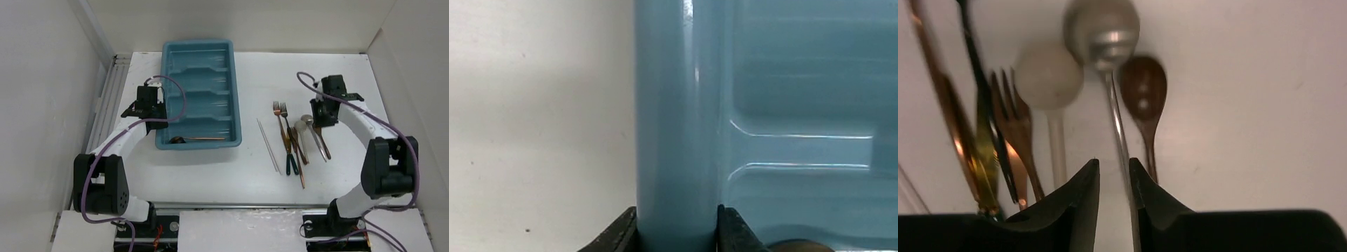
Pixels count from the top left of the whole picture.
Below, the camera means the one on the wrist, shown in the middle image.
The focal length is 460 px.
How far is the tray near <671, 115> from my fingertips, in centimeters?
4.5 centimeters

